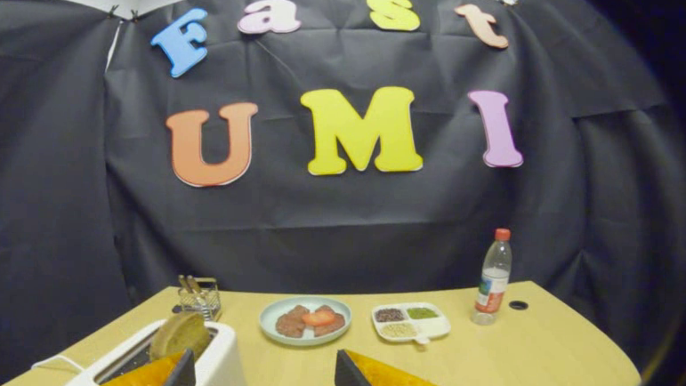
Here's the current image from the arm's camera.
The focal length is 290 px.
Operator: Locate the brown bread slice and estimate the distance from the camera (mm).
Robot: (181,334), 194 mm
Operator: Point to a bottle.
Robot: (494,276)
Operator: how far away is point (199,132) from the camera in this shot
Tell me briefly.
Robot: That's 871 mm.
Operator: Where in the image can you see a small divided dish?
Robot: (410,322)
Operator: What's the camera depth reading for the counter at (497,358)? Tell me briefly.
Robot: Close to 391 mm.
